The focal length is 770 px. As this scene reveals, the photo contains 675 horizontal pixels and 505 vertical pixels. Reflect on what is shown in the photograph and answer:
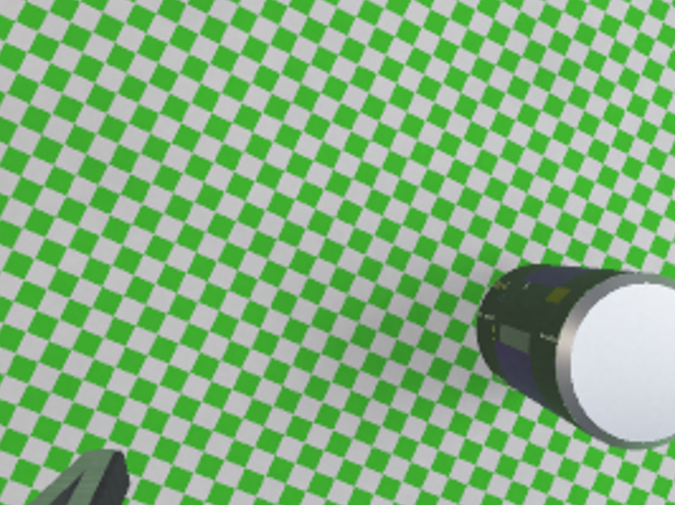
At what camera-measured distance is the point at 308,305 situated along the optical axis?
38.6 centimetres

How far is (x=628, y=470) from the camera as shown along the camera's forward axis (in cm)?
40.0

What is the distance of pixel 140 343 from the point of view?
1.246ft

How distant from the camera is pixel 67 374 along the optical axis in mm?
378

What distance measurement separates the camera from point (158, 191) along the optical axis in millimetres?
380

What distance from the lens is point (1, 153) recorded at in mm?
374

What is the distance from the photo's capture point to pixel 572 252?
1.299ft

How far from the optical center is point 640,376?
273mm

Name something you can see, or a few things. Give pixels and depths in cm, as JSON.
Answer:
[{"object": "can", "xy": [602, 348], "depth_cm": 27.2}]
